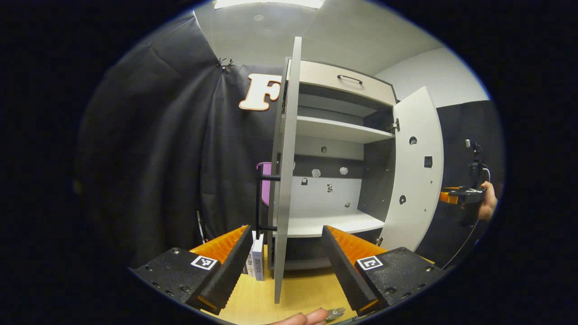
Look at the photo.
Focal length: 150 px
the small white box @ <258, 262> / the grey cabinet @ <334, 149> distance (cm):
70
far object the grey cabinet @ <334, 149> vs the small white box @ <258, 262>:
grey cabinet
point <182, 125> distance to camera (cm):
49
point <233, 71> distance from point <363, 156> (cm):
104
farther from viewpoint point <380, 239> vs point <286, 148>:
point <380, 239>
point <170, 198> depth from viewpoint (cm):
45
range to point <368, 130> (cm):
49
